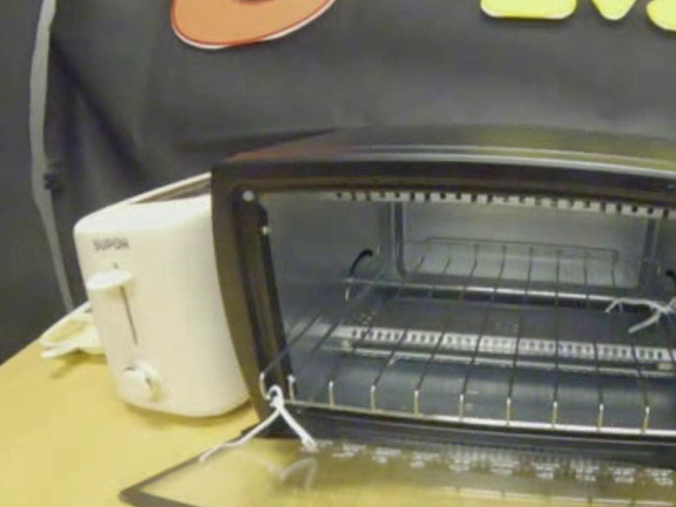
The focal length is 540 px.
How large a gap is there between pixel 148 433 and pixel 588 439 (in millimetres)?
290

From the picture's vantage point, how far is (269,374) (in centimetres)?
28.2

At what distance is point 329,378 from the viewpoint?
0.320m

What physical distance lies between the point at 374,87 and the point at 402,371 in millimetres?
442

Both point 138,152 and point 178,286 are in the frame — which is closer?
point 178,286

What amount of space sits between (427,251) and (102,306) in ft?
0.861

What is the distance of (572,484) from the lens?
243 mm

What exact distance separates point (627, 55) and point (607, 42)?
0.098 ft

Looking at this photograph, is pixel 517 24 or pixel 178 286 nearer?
pixel 178 286

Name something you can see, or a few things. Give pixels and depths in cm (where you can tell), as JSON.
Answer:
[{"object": "wire rack", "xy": [499, 378]}, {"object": "white toaster", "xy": [158, 311], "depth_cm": 32.3}, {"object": "toaster oven", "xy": [548, 286], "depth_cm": 39.6}]

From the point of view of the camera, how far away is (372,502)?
25.6 cm

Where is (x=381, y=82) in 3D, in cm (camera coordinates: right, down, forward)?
(3.5, -23.6, 63.1)

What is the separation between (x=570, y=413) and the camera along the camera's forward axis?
258mm

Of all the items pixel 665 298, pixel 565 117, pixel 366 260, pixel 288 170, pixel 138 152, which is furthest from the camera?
pixel 138 152

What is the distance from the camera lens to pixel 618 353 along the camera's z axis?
0.300 metres

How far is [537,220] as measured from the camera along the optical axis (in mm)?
418

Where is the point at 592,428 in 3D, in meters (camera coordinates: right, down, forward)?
(0.130, 0.103, 0.246)

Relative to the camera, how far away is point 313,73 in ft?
2.150
